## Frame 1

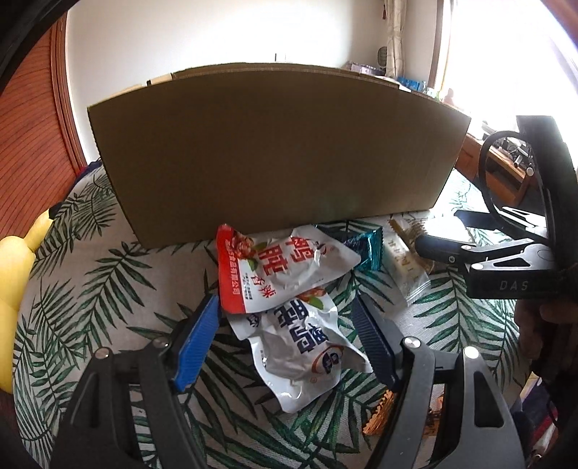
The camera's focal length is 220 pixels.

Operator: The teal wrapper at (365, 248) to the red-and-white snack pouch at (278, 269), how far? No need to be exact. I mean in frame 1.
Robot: About 6 cm, straight-line.
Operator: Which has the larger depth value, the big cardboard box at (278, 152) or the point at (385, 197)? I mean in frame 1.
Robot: The point at (385, 197), it's more distant.
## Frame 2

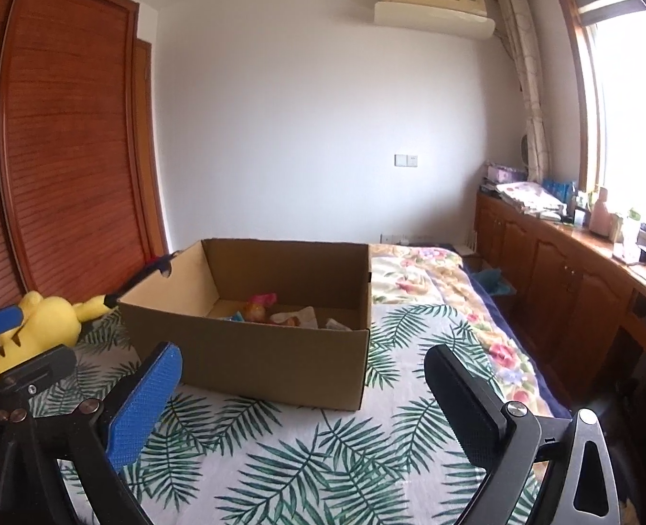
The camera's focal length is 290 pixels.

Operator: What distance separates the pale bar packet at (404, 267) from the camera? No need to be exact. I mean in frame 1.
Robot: About 15 cm.
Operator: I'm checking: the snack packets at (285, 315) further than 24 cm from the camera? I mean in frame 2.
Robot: yes
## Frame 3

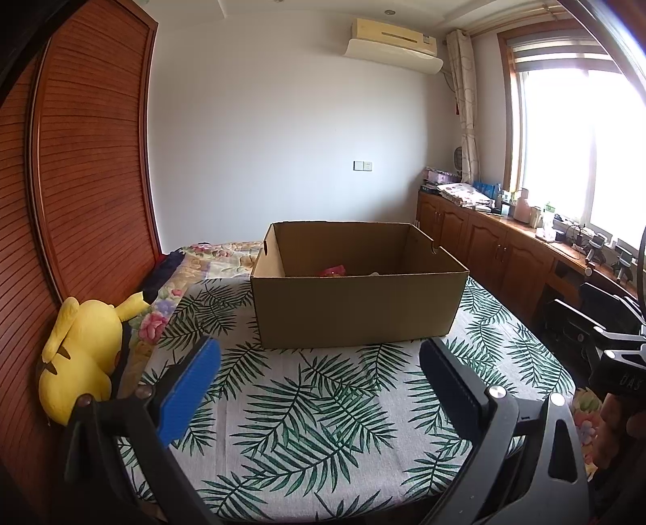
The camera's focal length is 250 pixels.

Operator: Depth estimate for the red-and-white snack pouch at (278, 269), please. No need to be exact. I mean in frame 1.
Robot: It's about 14 cm away.
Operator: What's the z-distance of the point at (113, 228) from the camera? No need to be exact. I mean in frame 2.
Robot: 100 cm.
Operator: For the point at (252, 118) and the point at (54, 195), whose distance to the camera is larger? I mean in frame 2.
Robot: My answer is the point at (252, 118).
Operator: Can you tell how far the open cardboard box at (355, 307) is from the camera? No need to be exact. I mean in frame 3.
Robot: 32 cm from the camera.
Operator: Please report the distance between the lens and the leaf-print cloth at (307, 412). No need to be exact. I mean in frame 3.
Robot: Its depth is about 25 cm.
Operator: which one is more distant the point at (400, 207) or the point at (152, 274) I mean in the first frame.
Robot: The point at (400, 207), by depth.
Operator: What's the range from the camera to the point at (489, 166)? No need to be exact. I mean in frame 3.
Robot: Depth: 162 cm.
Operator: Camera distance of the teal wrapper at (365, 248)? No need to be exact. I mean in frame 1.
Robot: It's 15 cm away.
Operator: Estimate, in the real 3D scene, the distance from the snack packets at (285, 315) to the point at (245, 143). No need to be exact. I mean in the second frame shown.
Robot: ~187 cm
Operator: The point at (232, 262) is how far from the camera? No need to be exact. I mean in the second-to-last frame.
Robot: 51 cm.
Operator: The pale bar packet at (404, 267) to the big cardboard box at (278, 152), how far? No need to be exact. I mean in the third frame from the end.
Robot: Roughly 12 cm.
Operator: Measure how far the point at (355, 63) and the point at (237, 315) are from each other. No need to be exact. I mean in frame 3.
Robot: Close to 226 cm.
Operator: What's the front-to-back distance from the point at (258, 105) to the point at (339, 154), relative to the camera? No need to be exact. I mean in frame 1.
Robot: Close to 4 cm.
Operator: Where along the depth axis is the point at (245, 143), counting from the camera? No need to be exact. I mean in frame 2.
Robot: About 198 cm.
